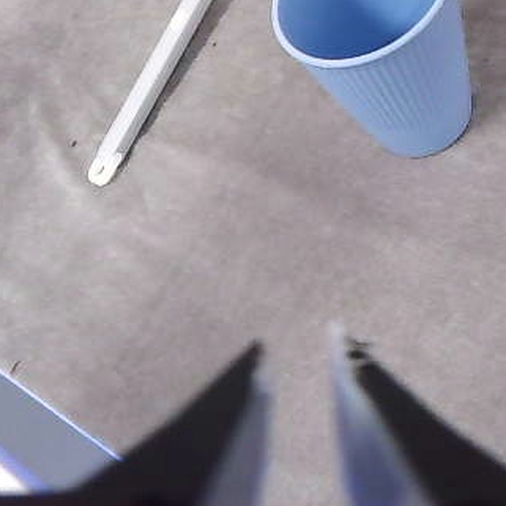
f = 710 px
The TCP reaches the cup after a tool-frame translation of 31 millimeters right, 45 millimeters up and 259 millimeters forward.
